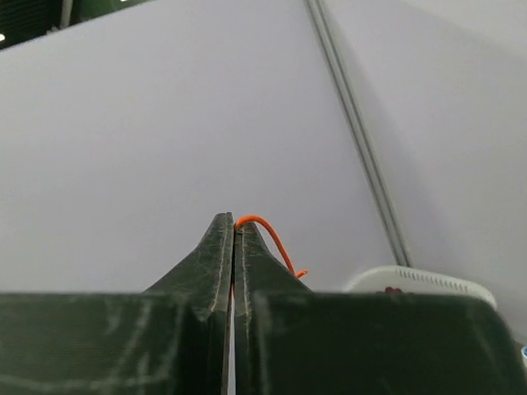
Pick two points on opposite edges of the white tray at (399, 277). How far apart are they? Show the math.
Real span ≈ 30.5 cm
Opposite edges: (356, 277), (490, 291)
Span in pixels = sqrt((490 - 356)^2 + (291 - 277)^2) = 135 px
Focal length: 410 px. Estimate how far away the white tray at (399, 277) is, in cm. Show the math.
Distance from the camera = focal length * real span / span in pixels = 410 * 30.5 / 135 = 92.6 cm
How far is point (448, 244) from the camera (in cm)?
93.5
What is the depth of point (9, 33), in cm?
335.4
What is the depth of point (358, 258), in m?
1.034
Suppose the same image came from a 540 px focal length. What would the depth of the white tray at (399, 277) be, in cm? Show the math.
Distance from the camera = focal length * real span / span in pixels = 540 * 30.5 / 135 = 122.0 cm
